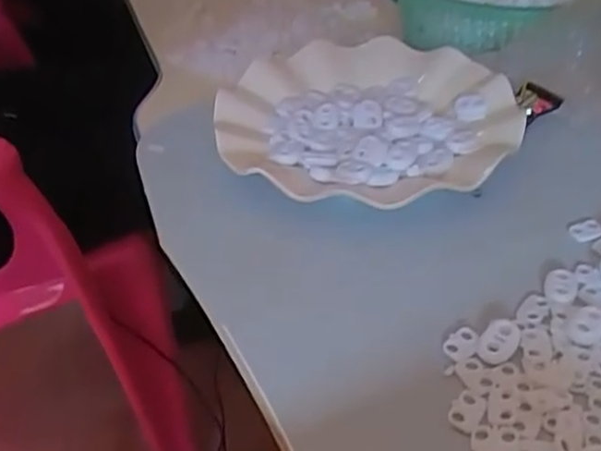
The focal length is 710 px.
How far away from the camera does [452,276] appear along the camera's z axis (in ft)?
1.457

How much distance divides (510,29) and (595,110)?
151 mm

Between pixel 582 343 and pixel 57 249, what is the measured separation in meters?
0.610

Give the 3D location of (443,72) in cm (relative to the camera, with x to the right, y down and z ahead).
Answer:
(9.5, -10.1, 46.8)

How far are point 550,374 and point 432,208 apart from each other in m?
0.117

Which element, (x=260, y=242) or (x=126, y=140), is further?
(x=126, y=140)

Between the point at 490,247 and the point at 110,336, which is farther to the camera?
the point at 110,336

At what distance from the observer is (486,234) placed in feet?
1.353

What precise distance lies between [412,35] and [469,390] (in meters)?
0.450

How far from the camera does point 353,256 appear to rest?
1.407 ft

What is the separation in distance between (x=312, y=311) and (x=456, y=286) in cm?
10.4

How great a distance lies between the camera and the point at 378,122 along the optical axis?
428 millimetres

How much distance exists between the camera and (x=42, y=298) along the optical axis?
0.829 metres

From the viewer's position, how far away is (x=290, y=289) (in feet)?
1.575

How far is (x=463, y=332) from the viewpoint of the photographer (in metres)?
0.313

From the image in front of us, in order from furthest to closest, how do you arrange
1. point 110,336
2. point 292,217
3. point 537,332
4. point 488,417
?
1. point 110,336
2. point 292,217
3. point 537,332
4. point 488,417

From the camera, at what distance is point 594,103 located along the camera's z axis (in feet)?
1.432

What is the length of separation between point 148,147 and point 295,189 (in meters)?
0.129

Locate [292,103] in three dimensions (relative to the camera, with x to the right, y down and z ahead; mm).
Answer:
(-5, -78, 458)

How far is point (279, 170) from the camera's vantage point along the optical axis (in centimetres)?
39.4

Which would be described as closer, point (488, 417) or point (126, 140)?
point (488, 417)

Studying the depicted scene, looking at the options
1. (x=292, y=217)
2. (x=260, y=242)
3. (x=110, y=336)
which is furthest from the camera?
(x=110, y=336)

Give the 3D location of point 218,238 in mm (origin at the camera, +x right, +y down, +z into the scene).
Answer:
(-54, 9, 470)
